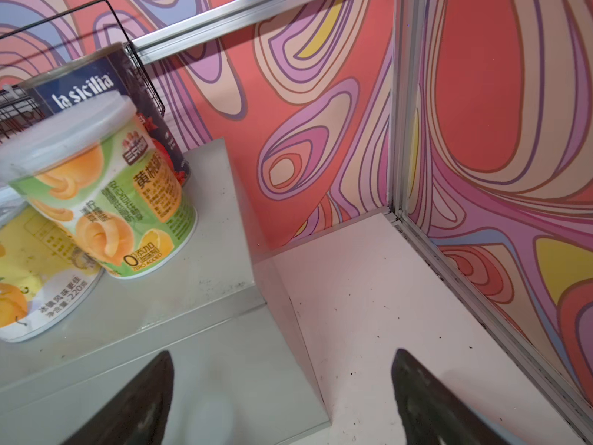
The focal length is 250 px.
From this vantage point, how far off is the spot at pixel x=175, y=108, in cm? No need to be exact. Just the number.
42
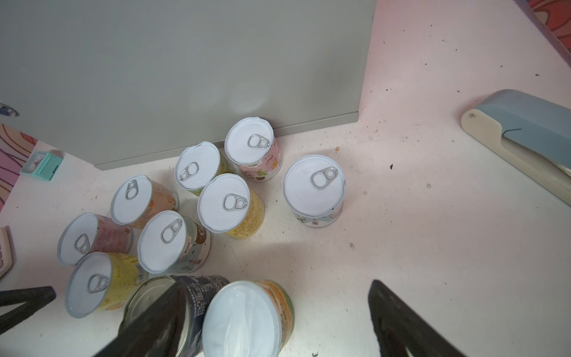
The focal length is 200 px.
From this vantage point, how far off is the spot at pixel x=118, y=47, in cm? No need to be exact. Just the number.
21
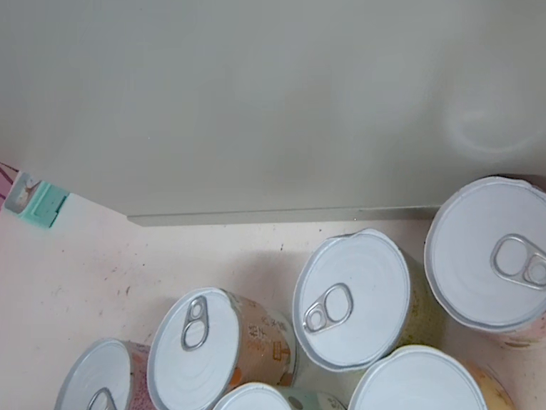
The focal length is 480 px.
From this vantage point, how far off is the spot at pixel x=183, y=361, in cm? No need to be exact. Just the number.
33
